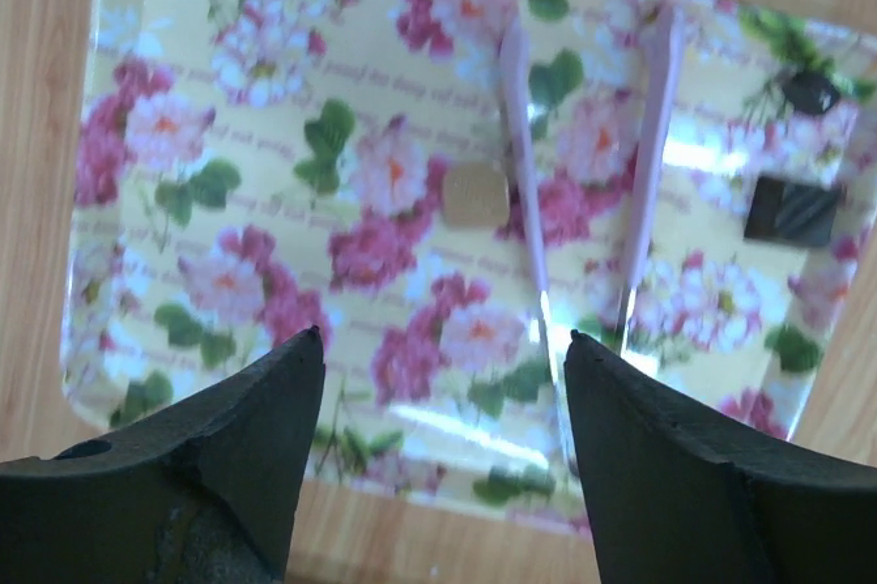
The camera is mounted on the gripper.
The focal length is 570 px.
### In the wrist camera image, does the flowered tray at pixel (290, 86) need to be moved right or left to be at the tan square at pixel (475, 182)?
Right.

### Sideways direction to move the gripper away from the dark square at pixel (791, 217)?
Left.

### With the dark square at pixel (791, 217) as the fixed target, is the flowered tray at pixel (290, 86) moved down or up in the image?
Down.

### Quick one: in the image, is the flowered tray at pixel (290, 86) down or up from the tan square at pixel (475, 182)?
Up.

